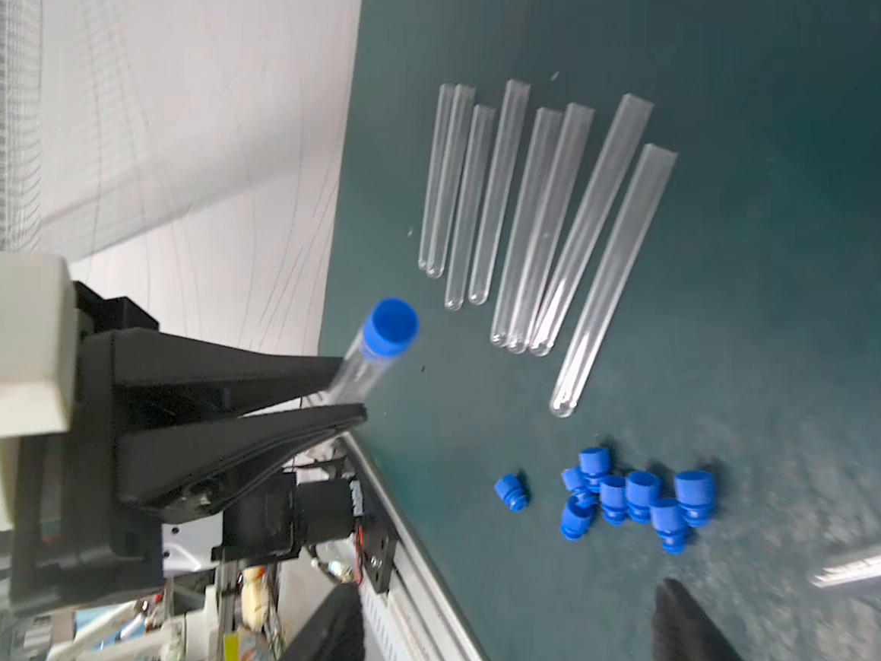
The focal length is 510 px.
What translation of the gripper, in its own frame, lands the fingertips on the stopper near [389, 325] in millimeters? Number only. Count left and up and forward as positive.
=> [33, 19, 72]
